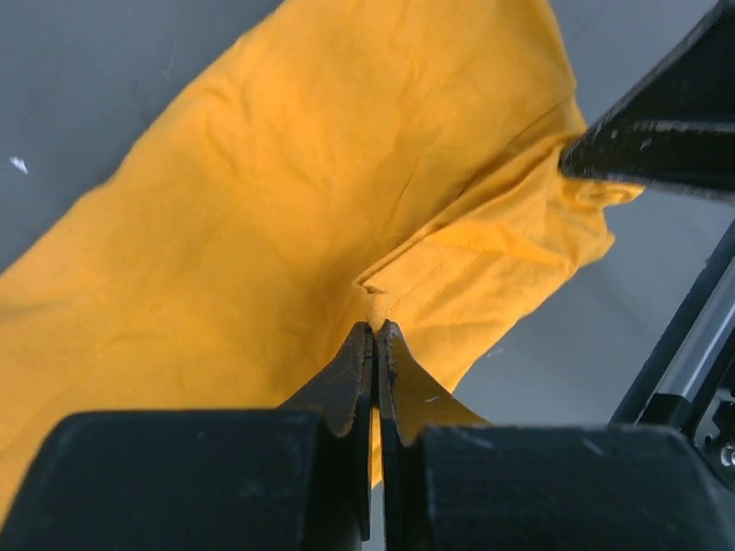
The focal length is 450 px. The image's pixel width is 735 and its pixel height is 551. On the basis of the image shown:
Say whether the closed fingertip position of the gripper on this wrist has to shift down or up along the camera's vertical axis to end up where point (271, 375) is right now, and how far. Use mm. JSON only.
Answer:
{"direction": "down", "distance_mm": 22}

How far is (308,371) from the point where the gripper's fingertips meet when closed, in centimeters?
5.6

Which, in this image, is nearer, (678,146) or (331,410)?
(331,410)

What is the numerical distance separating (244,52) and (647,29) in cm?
28.2

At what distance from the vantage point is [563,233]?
8.14 inches

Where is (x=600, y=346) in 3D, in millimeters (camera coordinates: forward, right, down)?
(271, 138, 43)

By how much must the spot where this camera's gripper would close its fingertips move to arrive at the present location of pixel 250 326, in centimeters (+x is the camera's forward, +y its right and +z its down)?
(3.2, -5.0, 0.1)

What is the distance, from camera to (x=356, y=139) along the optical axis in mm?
198

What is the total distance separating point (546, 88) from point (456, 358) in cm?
14.0

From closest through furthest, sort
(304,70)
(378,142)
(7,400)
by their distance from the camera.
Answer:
(7,400)
(304,70)
(378,142)

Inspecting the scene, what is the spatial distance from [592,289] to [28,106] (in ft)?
0.959

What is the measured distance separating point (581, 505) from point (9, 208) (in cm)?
20.4

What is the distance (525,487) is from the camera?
0.101ft

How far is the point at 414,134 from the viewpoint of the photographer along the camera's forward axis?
0.209 m

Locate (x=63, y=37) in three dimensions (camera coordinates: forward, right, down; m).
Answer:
(0.174, -0.121, -0.094)

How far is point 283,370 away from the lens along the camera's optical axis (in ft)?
0.615

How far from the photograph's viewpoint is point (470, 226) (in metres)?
0.188

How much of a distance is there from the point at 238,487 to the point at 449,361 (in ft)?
0.547

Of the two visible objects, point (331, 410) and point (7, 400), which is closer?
point (331, 410)

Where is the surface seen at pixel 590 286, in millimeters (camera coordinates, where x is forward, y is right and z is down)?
(271, 132, 6)

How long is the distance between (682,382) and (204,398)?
1.002 ft

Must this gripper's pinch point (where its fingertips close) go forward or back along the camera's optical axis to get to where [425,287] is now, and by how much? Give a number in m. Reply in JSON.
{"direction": "forward", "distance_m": 0.034}

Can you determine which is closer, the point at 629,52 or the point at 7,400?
the point at 7,400

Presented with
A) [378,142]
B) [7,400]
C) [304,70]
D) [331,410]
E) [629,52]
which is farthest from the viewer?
[629,52]

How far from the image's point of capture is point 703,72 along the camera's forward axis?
0.153m

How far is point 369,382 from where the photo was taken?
0.308 feet

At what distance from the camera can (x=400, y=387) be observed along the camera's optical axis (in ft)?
0.295
